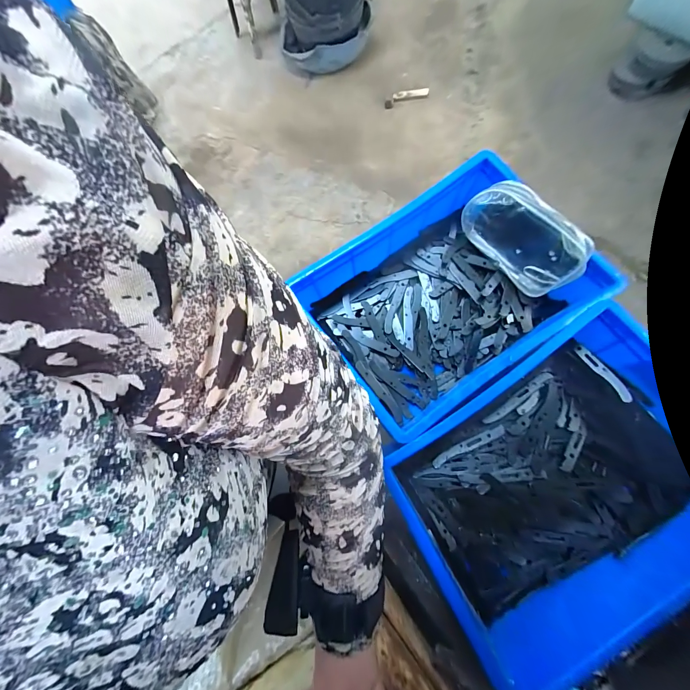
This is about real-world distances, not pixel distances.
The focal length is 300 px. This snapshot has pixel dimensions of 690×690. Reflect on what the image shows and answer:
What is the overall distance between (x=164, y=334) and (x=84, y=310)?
1.9 cm

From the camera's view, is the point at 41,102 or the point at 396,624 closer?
the point at 41,102

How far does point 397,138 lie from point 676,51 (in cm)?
115.7

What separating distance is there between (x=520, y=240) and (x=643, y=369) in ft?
0.840

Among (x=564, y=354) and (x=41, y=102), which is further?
(x=564, y=354)

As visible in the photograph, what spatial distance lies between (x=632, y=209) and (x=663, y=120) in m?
0.389

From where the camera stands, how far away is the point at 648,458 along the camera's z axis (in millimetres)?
436

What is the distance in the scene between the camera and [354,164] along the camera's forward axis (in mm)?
1597

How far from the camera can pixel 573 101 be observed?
1.452 metres

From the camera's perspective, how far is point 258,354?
0.130 meters

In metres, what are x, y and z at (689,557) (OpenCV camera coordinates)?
(0.442, 0.272, 0.384)

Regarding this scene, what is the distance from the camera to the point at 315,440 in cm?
18.3

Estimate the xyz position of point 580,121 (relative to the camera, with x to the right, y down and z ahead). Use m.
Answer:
(1.127, -1.070, 1.431)

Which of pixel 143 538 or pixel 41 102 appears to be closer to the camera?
pixel 41 102

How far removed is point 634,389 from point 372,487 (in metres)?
0.466

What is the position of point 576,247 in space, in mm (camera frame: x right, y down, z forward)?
(331, -140, 429)

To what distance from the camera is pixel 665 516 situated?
1.369 ft

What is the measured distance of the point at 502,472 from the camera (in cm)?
46.1

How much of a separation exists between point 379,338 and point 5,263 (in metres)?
0.503

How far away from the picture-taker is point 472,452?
1.584 feet

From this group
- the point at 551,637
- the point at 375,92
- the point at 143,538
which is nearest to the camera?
the point at 143,538

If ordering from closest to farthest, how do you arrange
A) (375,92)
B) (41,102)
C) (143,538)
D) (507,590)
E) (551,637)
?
(41,102)
(143,538)
(551,637)
(507,590)
(375,92)

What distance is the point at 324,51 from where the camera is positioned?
1.616 meters
